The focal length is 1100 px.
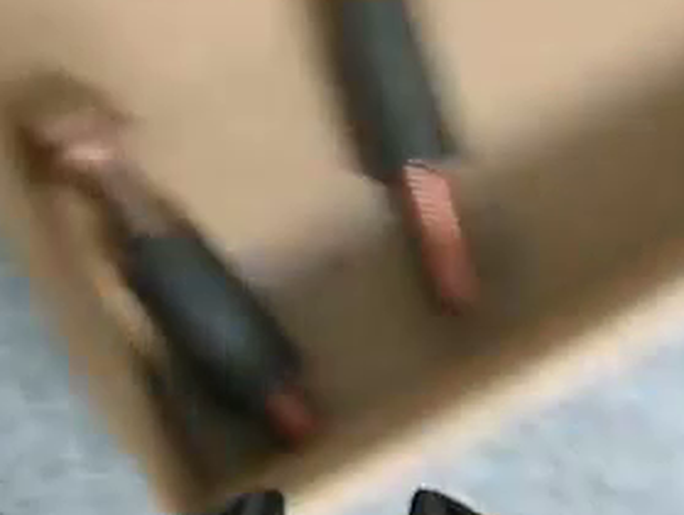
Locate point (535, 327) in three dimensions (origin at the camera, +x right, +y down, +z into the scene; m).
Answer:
(0.036, 0.013, 0.203)

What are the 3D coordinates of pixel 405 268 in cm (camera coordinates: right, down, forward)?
(1.2, 0.2, 21.2)

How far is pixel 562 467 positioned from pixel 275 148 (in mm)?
83

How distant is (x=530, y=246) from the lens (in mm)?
213

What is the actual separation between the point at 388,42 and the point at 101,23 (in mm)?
55

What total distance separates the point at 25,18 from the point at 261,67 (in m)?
0.04

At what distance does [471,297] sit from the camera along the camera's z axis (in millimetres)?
212

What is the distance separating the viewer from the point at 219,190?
21.2 cm

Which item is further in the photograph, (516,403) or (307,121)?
(307,121)

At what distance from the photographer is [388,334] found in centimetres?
21.2

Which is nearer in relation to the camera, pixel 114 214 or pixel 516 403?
pixel 516 403

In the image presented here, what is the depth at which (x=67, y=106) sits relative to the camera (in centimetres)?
20.4

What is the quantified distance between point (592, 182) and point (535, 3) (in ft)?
0.12

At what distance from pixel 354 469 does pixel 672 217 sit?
90mm

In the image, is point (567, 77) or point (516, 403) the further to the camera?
point (567, 77)

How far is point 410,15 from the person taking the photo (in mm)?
205

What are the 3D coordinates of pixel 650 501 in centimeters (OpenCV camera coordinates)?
(6.0, 4.8, 21.3)

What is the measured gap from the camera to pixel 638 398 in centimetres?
21.4

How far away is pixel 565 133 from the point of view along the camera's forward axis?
21.4cm

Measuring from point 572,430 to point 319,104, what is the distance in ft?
0.26

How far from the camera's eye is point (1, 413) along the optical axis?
0.21 meters
